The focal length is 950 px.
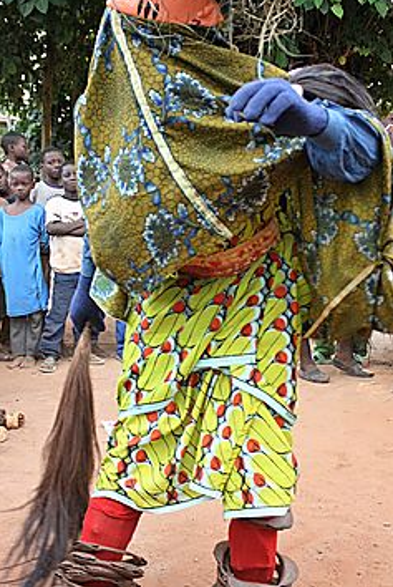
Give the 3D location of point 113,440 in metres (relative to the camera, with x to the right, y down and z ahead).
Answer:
(-0.22, 0.38, 2.53)

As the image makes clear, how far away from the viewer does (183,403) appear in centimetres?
248

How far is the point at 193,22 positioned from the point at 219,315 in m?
0.74

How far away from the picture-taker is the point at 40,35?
999 cm

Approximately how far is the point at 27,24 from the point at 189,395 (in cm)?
743

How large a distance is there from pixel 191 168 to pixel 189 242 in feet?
0.59

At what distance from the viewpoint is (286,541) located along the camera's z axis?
3412 mm

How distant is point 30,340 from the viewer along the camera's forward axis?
725 cm

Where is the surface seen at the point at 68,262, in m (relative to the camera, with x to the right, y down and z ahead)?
(-0.96, -0.23, 7.16)

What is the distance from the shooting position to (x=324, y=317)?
2.46 metres

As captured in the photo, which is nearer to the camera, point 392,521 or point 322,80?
point 322,80

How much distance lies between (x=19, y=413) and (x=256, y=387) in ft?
10.4

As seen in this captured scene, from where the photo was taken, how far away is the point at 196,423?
97.2 inches

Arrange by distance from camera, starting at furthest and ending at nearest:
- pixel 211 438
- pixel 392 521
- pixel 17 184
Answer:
1. pixel 17 184
2. pixel 392 521
3. pixel 211 438

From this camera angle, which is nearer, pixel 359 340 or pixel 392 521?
pixel 359 340

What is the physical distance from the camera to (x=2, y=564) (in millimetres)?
3256

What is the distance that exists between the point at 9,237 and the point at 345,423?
3151 mm

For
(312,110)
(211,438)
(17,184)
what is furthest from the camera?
(17,184)

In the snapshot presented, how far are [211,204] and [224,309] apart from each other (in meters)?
0.35

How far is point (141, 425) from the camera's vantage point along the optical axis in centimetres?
248

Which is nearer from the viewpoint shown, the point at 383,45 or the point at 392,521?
the point at 392,521

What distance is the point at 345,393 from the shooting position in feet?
19.2

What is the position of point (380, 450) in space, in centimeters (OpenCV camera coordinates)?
(88, 75, 463)
